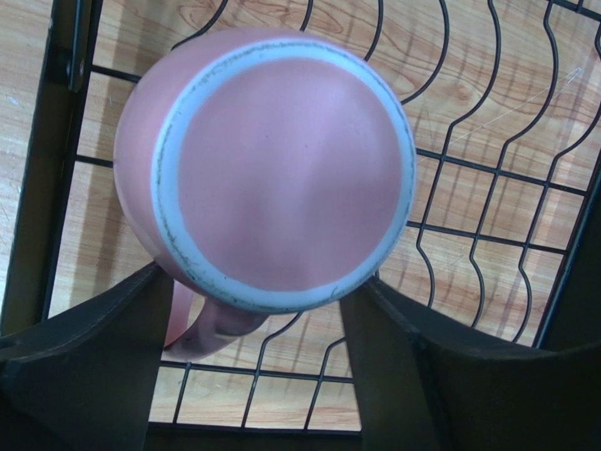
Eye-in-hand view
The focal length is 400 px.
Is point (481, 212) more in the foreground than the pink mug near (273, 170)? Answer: No
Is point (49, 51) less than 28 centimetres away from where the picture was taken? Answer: Yes
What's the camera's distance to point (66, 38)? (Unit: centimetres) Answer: 11.3 centimetres
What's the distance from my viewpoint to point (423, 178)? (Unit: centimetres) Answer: 24.3 centimetres
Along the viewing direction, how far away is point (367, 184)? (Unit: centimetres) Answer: 8.9 centimetres
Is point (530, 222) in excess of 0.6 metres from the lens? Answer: No
